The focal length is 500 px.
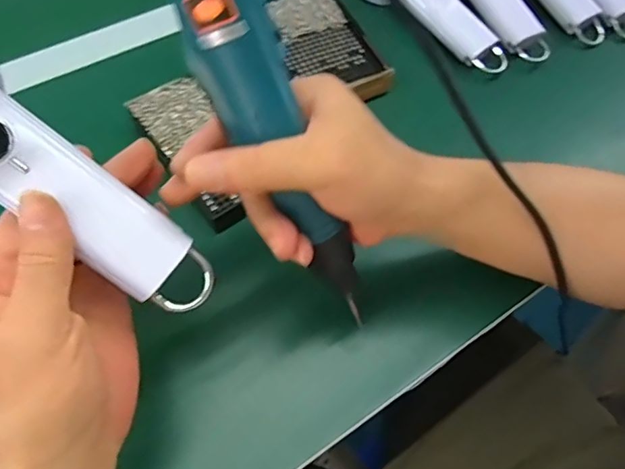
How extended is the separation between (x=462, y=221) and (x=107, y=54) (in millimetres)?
337

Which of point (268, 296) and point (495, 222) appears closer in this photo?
point (495, 222)

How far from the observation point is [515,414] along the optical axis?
53.2 cm

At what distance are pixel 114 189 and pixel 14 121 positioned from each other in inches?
2.00

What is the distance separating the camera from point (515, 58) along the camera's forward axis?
49.7 centimetres

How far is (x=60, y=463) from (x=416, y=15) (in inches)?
18.67

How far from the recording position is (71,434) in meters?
0.221

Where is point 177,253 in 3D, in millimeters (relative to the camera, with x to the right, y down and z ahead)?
(-68, 9, 251)

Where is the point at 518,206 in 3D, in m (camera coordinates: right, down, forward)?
(0.119, -0.017, 0.284)

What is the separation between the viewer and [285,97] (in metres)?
0.248

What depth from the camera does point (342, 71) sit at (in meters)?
0.464

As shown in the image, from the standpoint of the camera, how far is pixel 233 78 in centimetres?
23.6

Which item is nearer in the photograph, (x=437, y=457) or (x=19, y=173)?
(x=19, y=173)

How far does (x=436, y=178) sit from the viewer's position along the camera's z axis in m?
0.267

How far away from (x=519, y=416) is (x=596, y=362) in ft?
0.865

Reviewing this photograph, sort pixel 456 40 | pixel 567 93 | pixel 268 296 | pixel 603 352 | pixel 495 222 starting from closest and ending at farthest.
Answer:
pixel 495 222, pixel 268 296, pixel 456 40, pixel 567 93, pixel 603 352

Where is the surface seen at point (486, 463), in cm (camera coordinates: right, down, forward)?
(17.4, 22.8, 50.0)

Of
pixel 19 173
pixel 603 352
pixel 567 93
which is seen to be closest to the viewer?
pixel 19 173

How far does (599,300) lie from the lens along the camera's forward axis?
0.348 meters

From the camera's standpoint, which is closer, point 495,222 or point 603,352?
point 495,222

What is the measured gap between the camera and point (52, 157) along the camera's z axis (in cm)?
23.1

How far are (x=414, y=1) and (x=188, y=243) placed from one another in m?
0.370
